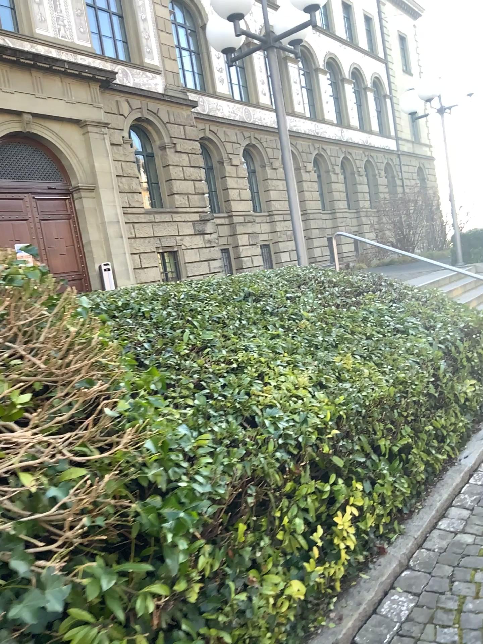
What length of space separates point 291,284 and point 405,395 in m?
1.39

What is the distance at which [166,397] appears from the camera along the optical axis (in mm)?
2398

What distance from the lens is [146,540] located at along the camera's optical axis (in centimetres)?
196

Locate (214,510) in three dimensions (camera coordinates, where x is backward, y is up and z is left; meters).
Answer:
(-1.98, -0.73, 0.10)

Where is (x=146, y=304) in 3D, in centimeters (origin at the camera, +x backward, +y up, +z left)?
(-314, 6, 56)

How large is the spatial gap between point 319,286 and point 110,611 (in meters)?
3.22

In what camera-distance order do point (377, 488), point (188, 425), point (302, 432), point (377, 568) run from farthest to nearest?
point (377, 488) → point (377, 568) → point (302, 432) → point (188, 425)

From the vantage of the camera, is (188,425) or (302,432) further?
(302,432)

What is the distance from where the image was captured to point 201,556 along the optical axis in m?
1.83

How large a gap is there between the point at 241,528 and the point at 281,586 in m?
0.30

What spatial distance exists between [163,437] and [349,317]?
93.3 inches

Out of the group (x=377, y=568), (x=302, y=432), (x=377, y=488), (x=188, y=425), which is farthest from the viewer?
(x=377, y=488)

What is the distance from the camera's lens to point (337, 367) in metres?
3.08

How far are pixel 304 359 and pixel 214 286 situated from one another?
42.9 inches

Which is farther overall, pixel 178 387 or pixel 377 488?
pixel 377 488

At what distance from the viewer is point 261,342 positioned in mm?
3037

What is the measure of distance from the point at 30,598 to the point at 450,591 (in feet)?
6.18

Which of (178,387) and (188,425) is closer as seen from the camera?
(188,425)

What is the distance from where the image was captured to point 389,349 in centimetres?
355

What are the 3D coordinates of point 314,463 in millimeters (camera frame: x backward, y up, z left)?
(-2412, -669, -335)

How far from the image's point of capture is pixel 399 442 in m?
3.03

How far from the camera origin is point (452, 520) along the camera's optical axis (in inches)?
115

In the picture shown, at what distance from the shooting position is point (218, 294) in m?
3.64
